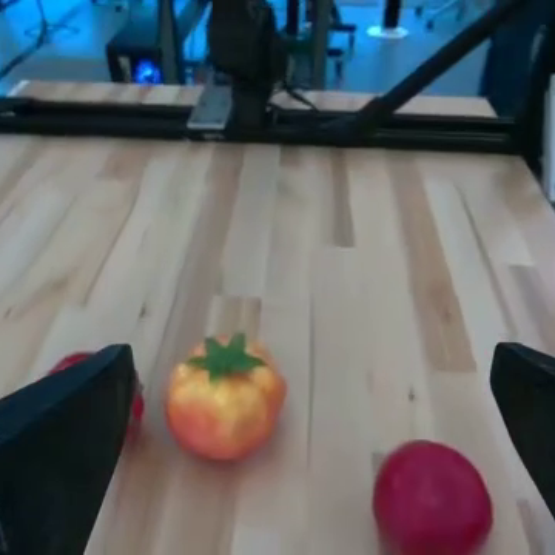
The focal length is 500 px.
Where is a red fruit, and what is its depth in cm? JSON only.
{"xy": [432, 501], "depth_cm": 26.2}
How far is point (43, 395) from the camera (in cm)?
7.9
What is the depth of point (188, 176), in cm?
60.5
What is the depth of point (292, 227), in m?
0.53
